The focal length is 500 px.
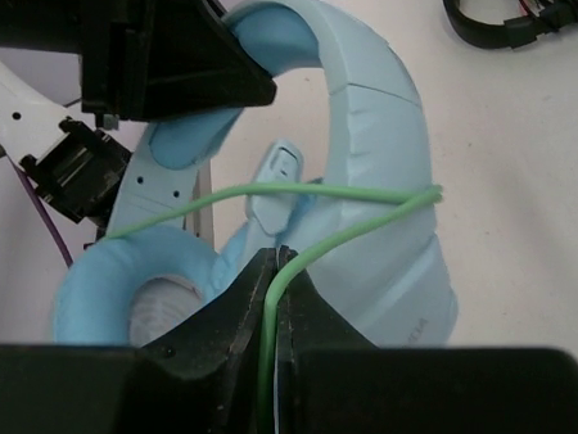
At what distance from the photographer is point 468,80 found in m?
0.50

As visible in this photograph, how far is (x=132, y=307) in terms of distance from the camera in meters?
0.23

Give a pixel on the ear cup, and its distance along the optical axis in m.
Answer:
(134, 281), 0.231 m

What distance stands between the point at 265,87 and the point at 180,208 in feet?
0.26

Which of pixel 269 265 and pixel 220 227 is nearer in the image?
pixel 269 265

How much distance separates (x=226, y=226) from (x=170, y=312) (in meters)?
0.28

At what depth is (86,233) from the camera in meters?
0.61

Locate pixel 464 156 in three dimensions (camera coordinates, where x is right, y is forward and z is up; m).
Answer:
(0.159, 0.451, 0.055)

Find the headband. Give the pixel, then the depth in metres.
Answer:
[383,145], 0.177 metres

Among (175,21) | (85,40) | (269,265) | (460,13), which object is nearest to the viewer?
(269,265)

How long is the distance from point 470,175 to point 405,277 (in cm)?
29.1

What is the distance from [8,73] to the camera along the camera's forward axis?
42.5cm

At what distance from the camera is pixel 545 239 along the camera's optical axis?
0.38 m

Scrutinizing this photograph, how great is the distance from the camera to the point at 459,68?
512mm

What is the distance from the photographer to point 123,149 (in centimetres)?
49.6

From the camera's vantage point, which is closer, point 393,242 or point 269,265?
point 269,265

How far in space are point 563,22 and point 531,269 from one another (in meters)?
0.25

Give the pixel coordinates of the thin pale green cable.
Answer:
(332, 191)

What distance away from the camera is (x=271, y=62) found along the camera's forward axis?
25.3cm

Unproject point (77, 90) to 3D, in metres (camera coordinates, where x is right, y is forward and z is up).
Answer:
(-0.332, 0.789, 0.199)
